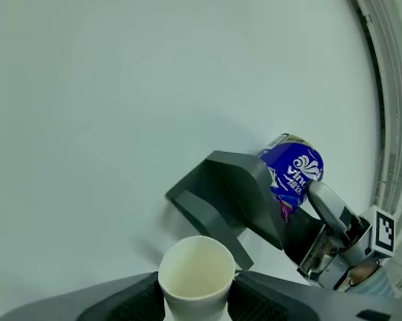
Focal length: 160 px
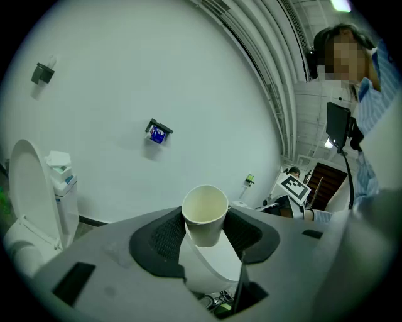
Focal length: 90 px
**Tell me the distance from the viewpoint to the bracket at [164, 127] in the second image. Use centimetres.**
60.7 centimeters

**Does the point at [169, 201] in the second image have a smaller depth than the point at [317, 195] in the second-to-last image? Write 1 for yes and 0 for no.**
0

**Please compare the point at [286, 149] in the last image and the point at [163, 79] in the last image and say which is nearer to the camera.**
the point at [163, 79] in the last image

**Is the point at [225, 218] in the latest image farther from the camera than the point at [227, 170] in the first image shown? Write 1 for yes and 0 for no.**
0

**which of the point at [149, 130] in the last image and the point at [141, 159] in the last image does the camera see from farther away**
the point at [141, 159] in the last image

